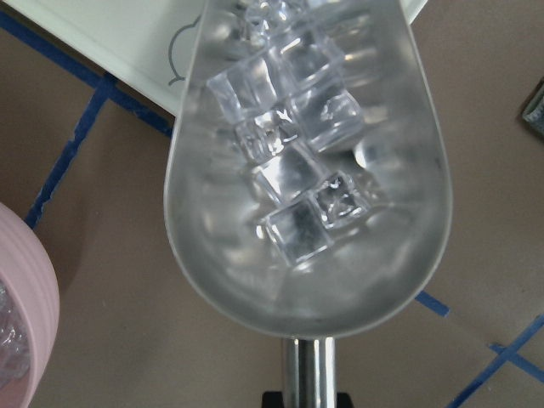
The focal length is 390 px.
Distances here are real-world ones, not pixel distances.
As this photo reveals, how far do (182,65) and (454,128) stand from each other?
0.657 feet

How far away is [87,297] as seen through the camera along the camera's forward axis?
1.065 ft

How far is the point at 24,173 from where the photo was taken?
0.295 m

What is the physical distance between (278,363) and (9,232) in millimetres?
232

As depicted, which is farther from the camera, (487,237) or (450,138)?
(487,237)

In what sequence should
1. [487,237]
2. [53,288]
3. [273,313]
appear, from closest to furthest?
[273,313], [53,288], [487,237]

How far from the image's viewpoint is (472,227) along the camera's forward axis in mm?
311

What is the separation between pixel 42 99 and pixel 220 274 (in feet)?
0.758

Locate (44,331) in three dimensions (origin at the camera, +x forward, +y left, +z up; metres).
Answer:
(0.239, 0.140, -0.079)

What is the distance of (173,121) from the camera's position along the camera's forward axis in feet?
0.933

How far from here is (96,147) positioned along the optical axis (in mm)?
290

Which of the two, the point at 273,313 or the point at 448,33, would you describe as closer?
the point at 273,313

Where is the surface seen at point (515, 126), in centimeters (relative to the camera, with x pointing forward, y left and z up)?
(28.8, -17.8, 5.6)

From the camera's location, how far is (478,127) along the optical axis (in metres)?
0.288

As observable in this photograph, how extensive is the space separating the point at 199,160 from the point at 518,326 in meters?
0.330

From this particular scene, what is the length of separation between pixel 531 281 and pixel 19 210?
0.415 meters

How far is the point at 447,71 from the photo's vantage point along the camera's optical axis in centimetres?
27.7

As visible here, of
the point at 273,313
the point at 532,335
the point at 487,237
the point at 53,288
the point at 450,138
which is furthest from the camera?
the point at 532,335

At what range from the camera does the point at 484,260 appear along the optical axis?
0.319 metres

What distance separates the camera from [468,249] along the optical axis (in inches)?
12.45

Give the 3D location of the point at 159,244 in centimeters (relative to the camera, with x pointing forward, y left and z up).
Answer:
(31.2, 9.0, -3.3)

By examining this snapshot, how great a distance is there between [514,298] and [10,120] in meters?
0.420

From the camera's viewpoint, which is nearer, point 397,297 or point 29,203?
point 397,297
